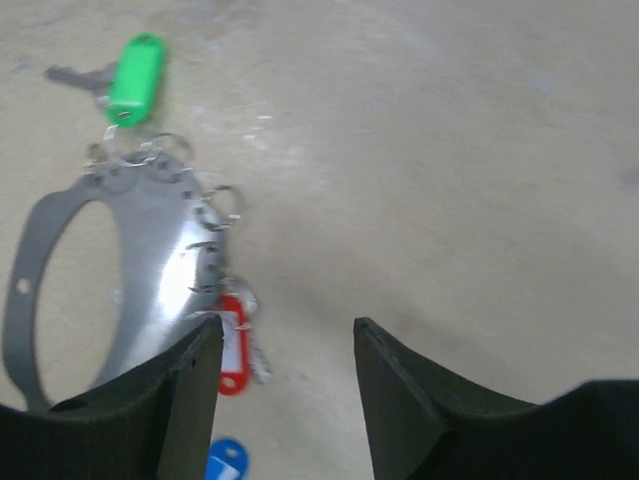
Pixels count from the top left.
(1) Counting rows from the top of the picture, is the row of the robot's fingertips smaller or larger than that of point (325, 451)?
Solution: Smaller
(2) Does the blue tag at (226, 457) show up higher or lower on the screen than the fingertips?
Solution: Lower
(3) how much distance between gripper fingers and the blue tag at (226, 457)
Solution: Approx. 10.5 cm
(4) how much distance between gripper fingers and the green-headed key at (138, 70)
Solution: Approx. 13.9 cm
